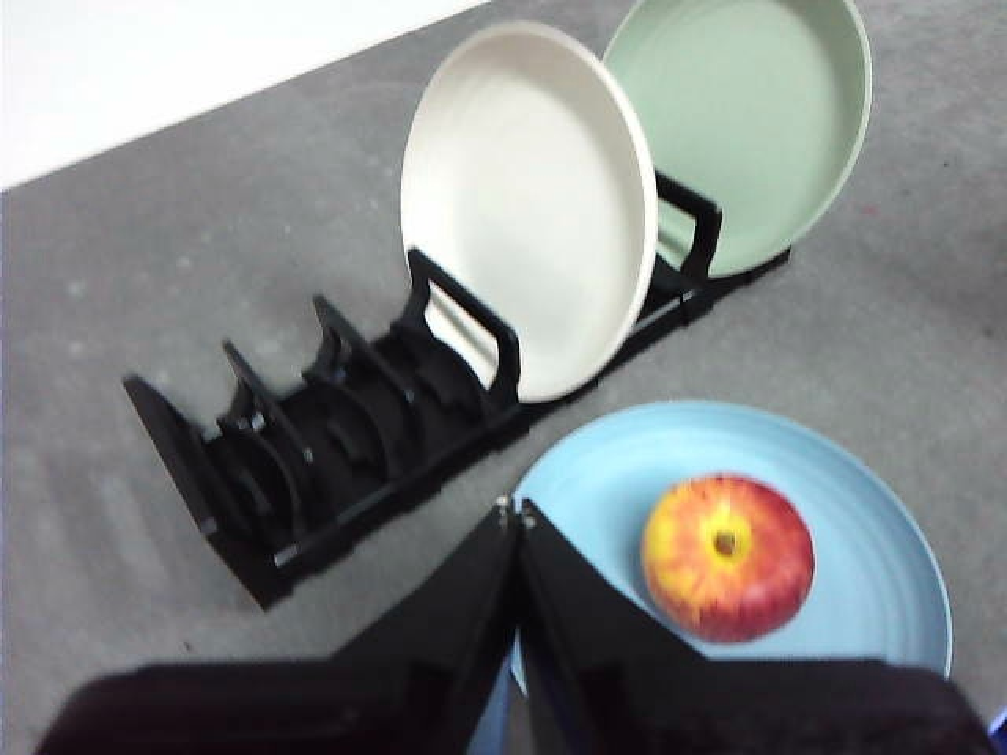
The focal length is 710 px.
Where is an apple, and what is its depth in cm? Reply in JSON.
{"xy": [726, 549], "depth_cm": 30.1}
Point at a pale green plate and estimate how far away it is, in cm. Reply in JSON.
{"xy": [749, 90], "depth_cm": 45.5}
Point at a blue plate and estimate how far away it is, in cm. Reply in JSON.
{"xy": [875, 604], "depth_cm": 33.1}
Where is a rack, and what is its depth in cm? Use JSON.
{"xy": [257, 491], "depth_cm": 38.6}
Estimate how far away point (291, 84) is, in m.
0.748
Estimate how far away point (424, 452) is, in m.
0.387
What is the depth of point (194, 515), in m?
0.311
